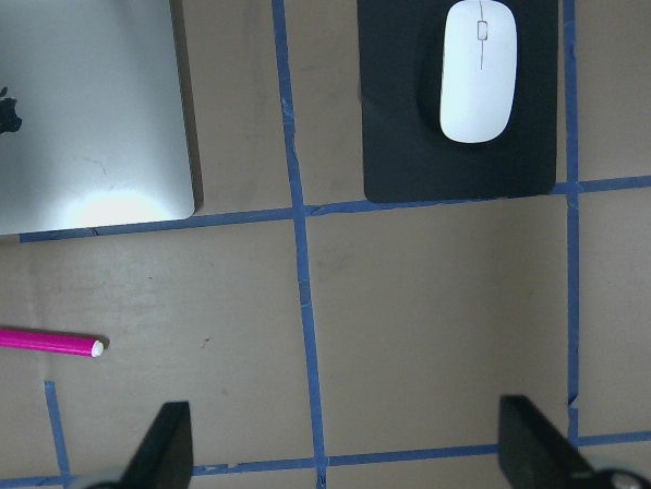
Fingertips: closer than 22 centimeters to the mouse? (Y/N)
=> N
